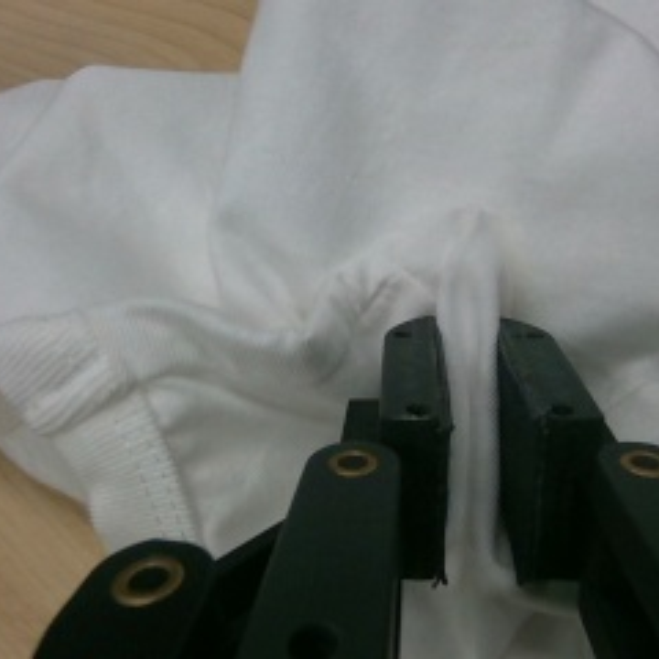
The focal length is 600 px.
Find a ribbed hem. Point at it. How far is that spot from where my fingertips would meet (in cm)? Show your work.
Where the fingertips would meet: pixel (458, 363), depth: about 11.2 cm
Ribbed hem: pixel (89, 399), depth: about 9.2 cm
Ahead = object depth - fingertip depth = 9.2 - 11.2 = -2.0 cm
Right of the fingertips: about -5.9 cm
Down from the fingertips: about 0.4 cm
Total distance = sqrt(ahead^2 + right^2 + down^2) = sqrt((-2.0)^2 + (-5.9)^2 + 0.4^2) = 6.2 cm
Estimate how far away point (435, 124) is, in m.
0.118
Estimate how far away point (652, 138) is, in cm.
10.7
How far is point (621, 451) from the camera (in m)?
0.069
